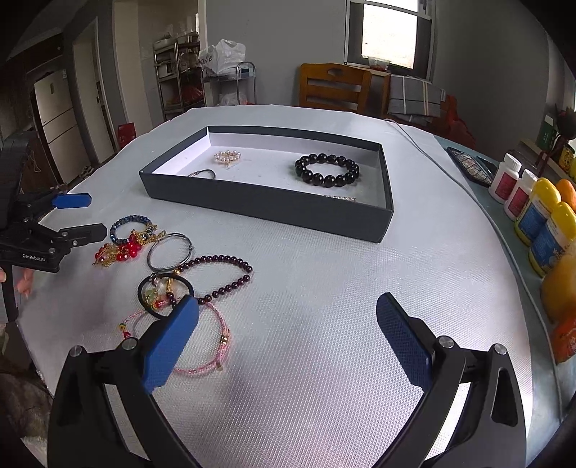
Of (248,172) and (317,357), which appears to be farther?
(248,172)

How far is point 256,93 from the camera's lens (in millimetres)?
1201

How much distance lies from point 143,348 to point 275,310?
0.11 m

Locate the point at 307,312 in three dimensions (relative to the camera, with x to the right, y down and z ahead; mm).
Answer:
(16, 56, 155)

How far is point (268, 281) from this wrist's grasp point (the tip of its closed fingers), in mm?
48

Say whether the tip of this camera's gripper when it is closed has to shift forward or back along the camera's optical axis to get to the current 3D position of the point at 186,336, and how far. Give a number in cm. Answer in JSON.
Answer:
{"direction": "back", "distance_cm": 4.0}

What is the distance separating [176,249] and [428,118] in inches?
49.45

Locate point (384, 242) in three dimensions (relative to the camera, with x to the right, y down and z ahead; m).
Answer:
(0.098, 0.006, 0.205)

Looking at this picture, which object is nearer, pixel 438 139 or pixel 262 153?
pixel 262 153

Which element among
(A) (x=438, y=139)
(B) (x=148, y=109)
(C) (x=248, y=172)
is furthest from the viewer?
(B) (x=148, y=109)

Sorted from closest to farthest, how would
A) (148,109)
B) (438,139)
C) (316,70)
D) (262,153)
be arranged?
(262,153), (438,139), (316,70), (148,109)

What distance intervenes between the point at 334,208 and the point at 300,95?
1244 mm

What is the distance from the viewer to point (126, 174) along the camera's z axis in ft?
1.06

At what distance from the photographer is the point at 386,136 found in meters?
0.43

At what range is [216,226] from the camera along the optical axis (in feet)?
0.72

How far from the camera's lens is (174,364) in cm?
7.3

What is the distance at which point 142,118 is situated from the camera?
181.8 centimetres

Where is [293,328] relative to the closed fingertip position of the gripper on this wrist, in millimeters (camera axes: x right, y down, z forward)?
(5, 28, 17)

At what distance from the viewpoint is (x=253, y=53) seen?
1.00 meters

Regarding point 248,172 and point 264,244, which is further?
point 248,172

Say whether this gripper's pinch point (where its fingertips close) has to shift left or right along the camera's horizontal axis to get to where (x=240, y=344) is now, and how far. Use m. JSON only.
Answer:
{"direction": "left", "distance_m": 0.032}

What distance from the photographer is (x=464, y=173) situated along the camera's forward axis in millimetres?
332

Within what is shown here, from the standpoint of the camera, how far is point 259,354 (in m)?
0.13

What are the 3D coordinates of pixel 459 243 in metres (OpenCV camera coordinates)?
(0.205, 0.009, 0.202)

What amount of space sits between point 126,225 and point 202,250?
12.4 cm

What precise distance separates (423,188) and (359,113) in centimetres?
99.7

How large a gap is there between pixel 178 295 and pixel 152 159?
32.7 cm
